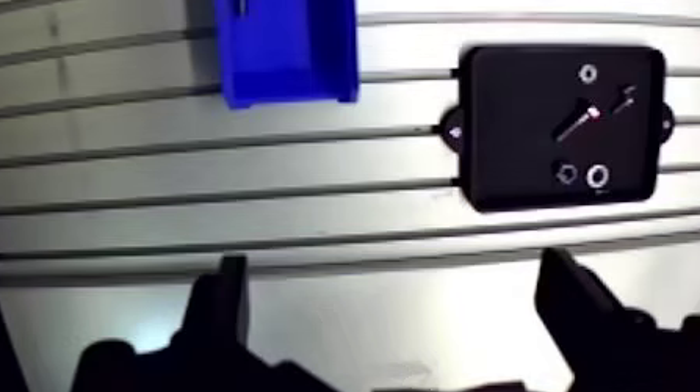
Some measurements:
Input: I'd like to know the distance between the blue bin at (x=288, y=82) and the black tray at (x=501, y=98). Answer in inches.
Output: 7.4 inches.
Input: Please tell me the depth of the spot at (x=179, y=163) as seen from the camera. Answer in inches.
Output: 20.7 inches.
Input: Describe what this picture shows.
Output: An open black gripper is over a pale grooved surface with a blue bin at the top and a black tray holding a few small parts, including metal rings, on the right.
Input: the spot at pixel (x=104, y=315) further than 50 inches from cam
True or false?
Output: False.
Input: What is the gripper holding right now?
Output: Nothing; its jaws are open and empty.
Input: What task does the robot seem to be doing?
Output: It may be getting ready to pick up or sort small hardware parts, but nothing has been grasped yet.
